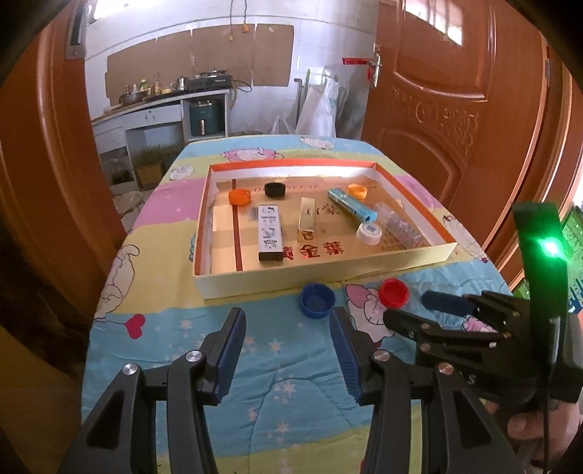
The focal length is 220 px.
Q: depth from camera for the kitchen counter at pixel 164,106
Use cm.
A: 114.1
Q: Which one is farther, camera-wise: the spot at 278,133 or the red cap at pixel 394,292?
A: spot at 278,133
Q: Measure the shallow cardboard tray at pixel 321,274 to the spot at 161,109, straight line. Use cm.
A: 168.7
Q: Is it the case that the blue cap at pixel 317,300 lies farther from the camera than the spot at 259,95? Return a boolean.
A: false
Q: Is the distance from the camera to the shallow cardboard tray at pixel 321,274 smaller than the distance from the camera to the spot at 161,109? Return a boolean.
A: true
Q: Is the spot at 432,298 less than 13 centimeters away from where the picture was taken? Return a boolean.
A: false
